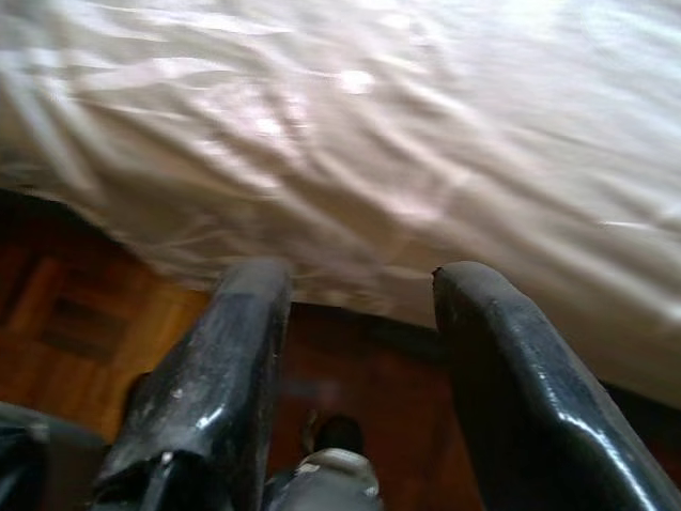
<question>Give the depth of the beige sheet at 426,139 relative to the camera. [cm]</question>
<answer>33.1</answer>
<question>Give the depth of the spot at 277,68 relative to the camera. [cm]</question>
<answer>32.9</answer>
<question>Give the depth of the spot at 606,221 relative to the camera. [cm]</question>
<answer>33.5</answer>
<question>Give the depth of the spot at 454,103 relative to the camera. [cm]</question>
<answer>33.8</answer>
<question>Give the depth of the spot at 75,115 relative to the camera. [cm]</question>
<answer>32.5</answer>
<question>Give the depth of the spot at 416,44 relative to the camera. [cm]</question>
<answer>34.7</answer>
